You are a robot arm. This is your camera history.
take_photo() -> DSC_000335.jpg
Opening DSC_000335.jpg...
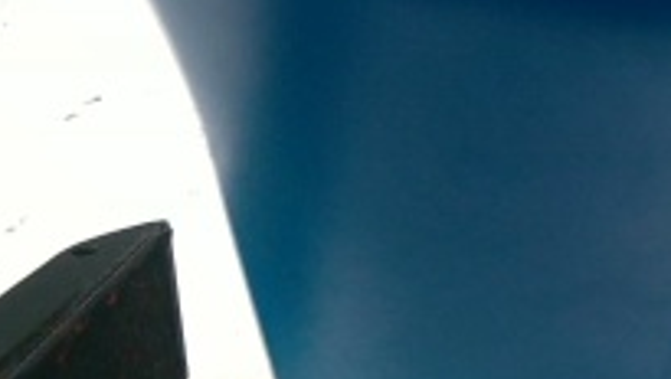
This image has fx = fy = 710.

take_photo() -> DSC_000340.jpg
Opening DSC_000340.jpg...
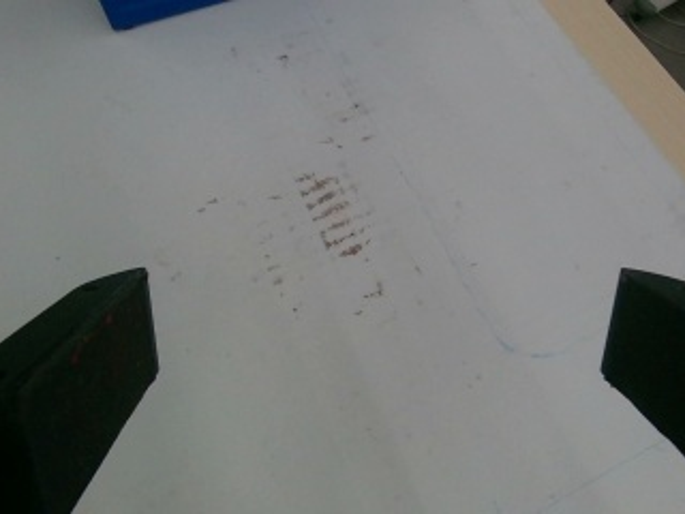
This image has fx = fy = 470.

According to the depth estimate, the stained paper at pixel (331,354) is 11.6 in from the camera.
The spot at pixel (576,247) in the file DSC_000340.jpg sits 13.2 in from the camera.
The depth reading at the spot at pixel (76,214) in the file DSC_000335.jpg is 9.1 in.
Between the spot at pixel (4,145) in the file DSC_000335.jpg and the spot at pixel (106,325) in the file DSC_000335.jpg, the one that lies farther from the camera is the spot at pixel (4,145) in the file DSC_000335.jpg.
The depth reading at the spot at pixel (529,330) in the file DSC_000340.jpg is 12.2 in.
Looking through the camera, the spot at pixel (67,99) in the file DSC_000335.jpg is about 10.8 in away.
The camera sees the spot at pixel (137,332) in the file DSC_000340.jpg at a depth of 3.4 in.
